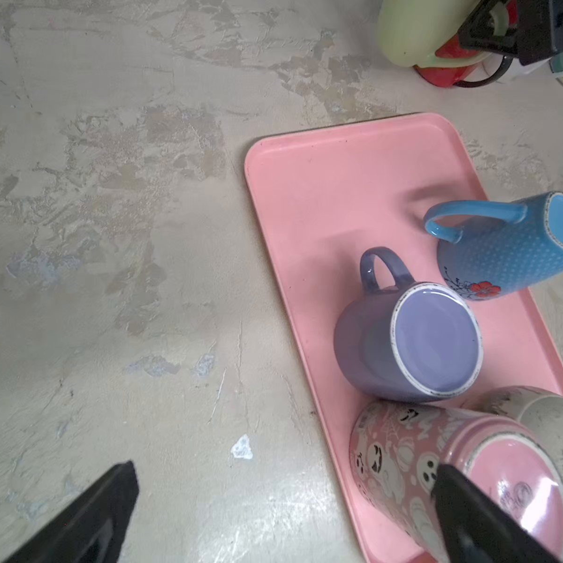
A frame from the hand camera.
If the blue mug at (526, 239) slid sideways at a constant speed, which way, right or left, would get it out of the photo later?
left
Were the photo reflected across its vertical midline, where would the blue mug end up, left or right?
left
